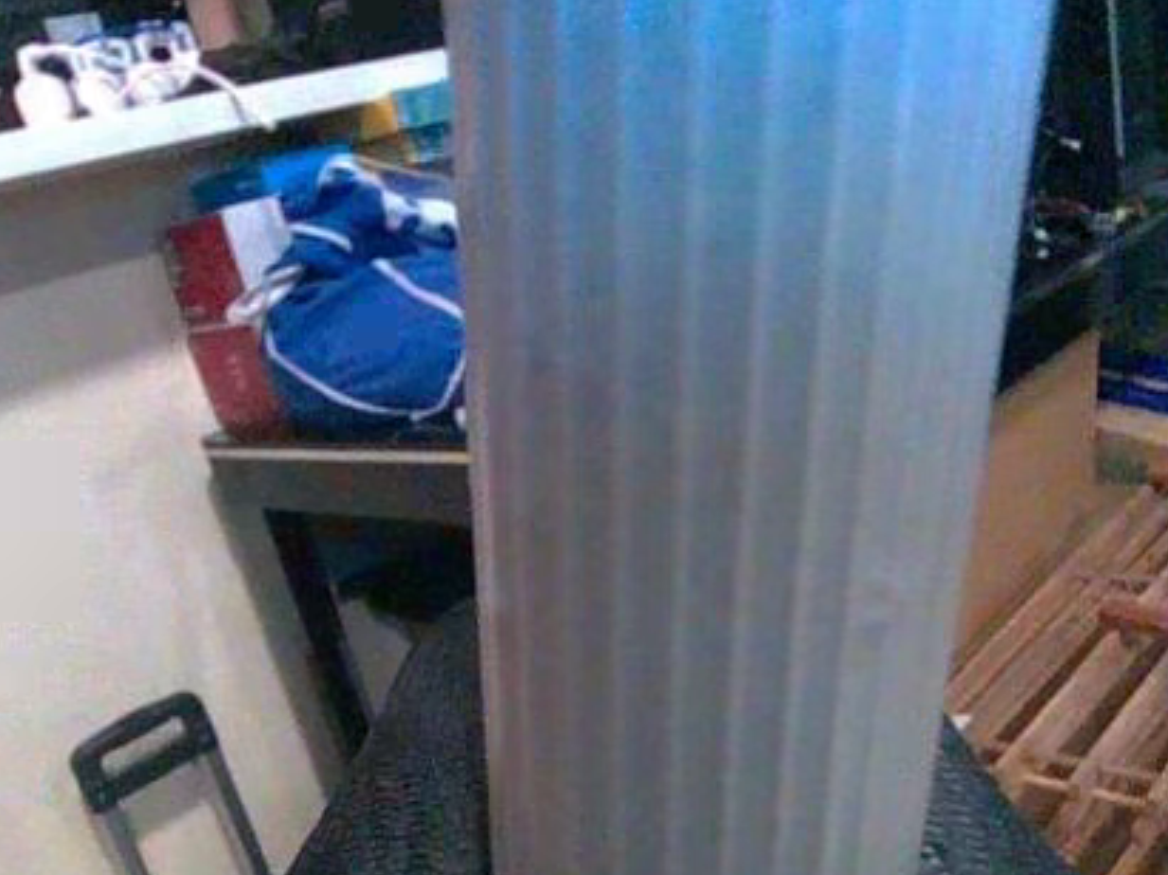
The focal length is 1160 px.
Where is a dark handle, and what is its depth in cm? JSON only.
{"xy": [109, 788], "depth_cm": 115.4}
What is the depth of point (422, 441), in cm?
93.3
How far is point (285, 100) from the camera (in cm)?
105.7
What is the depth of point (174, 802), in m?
1.254
